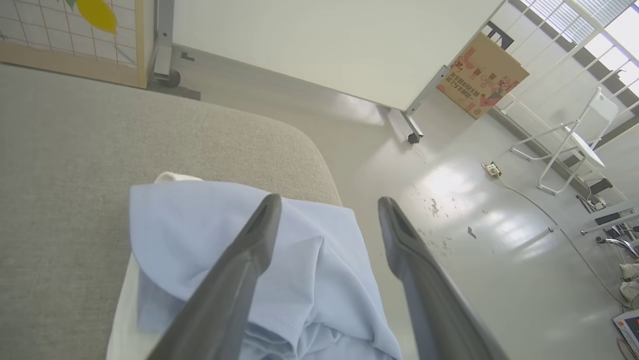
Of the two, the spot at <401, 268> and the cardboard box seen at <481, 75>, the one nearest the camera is the spot at <401, 268>.
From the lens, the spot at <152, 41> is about 701mm away.
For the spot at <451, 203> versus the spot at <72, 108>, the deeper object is the spot at <451, 203>.
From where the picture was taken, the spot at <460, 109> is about 2118mm away.
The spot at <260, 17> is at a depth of 821mm.
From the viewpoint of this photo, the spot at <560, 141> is 2224mm away.
